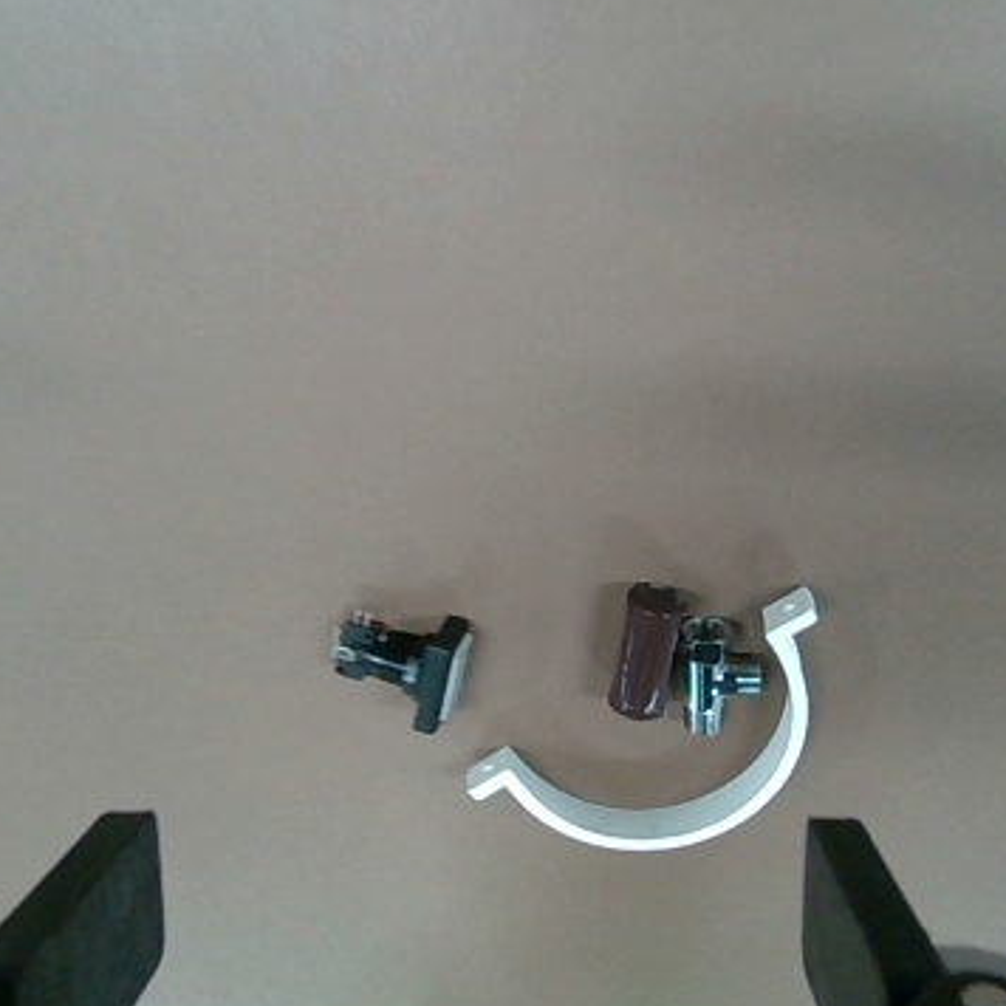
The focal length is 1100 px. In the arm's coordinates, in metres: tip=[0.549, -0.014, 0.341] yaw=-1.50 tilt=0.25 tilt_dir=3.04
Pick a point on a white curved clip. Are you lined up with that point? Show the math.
White curved clip: pixel (608, 826)
Spot straight below the gripper: (558, 351)
Error right in the picture ≈ 0.021 m
Error up in the picture ≈ -0.253 m
Picture right, in the arm's axes = (cos(yaw), sin(yaw)) = (cos(-1.50), sin(-1.50)) = (0.071, -0.997)
Picture up, in the arm's axes = (-sin(yaw), cos(yaw)) = (0.997, 0.071)
Move = error right * picture right + error up * picture up = 0.021 * (0.071, -0.997) + (-0.253) * (0.997, 0.071) = (-0.251, -0.039) m
Target = tip + move = (0.549, -0.014) + (-0.251, -0.039) = (0.298, -0.053) m
Length of the move = sqrt((-0.251)^2 + (-0.039)^2) = 0.254 m
Lined up (within 0.02 m)? 0.254 >= 0.02, so no
